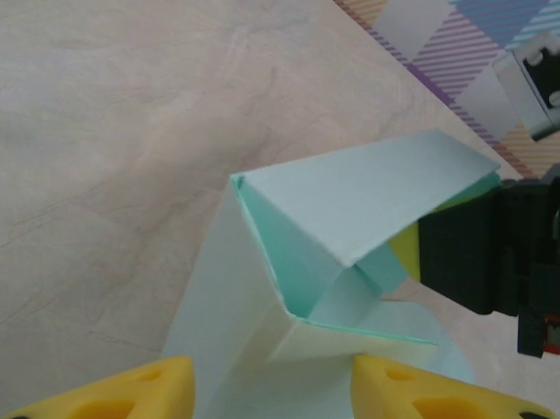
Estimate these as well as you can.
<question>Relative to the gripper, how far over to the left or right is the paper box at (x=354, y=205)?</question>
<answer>right 0.02 m</answer>
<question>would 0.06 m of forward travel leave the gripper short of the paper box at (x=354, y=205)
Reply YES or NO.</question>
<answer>NO</answer>
